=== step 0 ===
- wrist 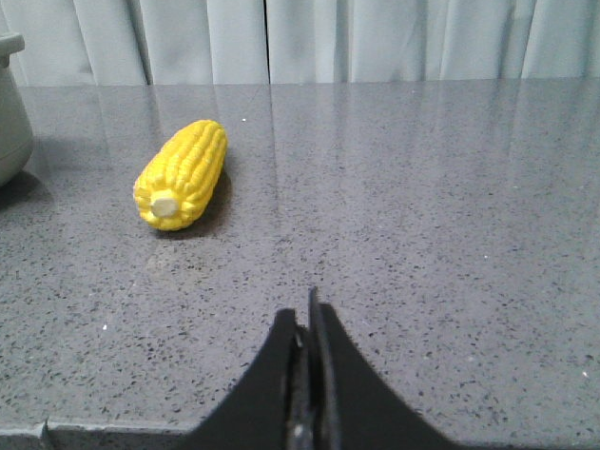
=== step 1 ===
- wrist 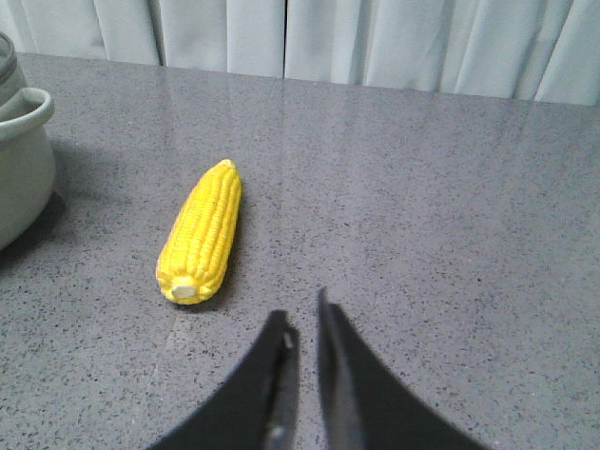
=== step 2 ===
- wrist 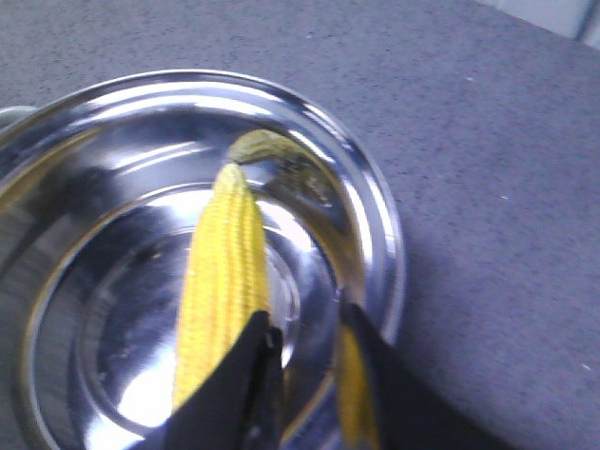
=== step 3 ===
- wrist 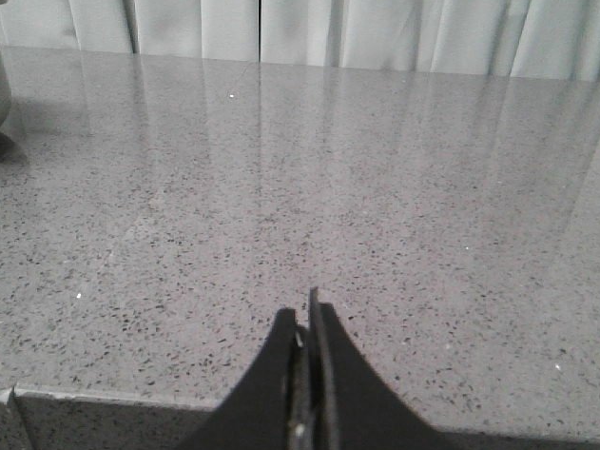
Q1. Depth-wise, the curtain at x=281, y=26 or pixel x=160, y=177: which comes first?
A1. pixel x=160, y=177

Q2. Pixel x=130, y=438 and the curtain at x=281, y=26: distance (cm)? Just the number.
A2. 64.3

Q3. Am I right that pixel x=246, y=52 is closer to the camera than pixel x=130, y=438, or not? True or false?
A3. false

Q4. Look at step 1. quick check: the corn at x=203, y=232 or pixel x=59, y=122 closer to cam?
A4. corn at x=203, y=232

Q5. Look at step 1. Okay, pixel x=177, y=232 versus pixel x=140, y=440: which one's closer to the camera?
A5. pixel x=140, y=440

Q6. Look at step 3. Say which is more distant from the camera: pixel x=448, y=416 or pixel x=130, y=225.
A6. pixel x=130, y=225

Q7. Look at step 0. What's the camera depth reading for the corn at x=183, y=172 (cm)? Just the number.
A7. 30.4

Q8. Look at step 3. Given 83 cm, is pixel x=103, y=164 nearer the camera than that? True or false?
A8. true

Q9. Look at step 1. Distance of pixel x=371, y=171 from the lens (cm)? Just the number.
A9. 52.9

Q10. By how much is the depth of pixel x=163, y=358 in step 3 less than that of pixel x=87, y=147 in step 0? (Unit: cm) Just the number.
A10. 28.8

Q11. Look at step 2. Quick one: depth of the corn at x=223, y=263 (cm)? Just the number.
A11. 24.2

